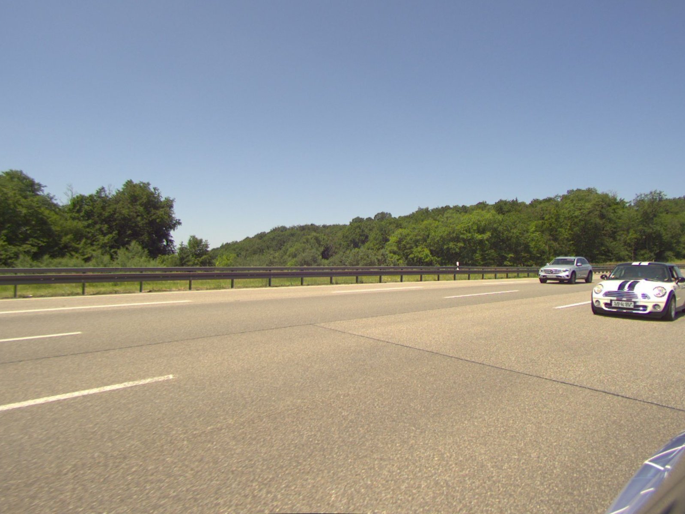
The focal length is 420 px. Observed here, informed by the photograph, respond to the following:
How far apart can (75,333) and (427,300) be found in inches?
394

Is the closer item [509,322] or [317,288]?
[509,322]

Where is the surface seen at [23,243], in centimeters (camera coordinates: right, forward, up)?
(-5356, 6818, 207)

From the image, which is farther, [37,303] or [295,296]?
[295,296]

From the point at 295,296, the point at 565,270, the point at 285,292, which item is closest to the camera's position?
the point at 295,296

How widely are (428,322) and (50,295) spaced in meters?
12.7

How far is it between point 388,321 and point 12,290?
15.1 meters

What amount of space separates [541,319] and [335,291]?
8528 mm

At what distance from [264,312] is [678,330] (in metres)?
8.82

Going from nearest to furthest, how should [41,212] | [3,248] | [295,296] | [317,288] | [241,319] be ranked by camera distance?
[241,319], [295,296], [317,288], [3,248], [41,212]

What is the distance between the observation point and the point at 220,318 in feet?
31.0

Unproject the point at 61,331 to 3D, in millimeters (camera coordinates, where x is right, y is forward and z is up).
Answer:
(-5168, 7548, -1328)

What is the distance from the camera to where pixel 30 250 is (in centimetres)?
6713

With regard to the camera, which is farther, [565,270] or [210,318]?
[565,270]

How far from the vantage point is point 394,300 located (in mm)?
13850

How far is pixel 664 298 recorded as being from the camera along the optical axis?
1058 centimetres

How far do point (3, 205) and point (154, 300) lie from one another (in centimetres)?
7765

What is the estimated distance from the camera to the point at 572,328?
8.90m

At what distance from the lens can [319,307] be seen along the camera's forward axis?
11.7 meters

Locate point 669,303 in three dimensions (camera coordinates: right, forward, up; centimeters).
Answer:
(768, 1052, -105)

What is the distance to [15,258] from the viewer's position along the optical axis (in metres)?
65.3

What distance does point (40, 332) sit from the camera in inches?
290

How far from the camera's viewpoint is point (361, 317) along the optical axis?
9.92m
